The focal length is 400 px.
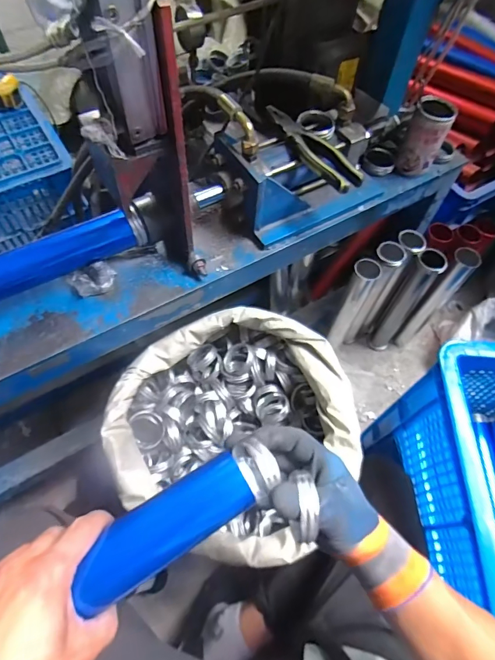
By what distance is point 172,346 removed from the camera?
0.64m

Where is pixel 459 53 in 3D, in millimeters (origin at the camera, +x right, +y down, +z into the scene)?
(494, -644, 924)

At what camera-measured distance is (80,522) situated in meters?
0.30

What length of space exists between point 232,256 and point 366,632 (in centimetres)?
51.4

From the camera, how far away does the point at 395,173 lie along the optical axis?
720mm

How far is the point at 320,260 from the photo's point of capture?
3.620 feet

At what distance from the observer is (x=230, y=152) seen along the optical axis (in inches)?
22.08

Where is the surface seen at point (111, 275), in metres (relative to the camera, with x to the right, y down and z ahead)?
(-0.197, -0.080, 0.575)

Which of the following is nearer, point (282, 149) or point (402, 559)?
point (402, 559)

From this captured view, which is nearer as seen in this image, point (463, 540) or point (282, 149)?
point (463, 540)

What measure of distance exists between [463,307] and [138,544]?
114.3cm

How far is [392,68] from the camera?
66.0cm

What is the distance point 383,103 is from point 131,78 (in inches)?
20.59

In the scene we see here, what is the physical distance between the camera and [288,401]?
2.218ft

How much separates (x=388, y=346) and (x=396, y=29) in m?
0.73

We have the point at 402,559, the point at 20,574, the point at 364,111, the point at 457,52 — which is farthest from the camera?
the point at 457,52

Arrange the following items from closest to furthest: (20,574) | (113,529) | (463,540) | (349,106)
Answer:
1. (20,574)
2. (113,529)
3. (463,540)
4. (349,106)

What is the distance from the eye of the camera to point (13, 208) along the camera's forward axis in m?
0.87

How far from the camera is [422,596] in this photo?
1.095 ft

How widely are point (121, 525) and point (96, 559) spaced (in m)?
0.03

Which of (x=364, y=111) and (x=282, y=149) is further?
(x=364, y=111)

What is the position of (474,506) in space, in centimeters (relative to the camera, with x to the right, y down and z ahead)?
(26.6, 20.7, 46.6)

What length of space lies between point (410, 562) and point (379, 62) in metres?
0.73
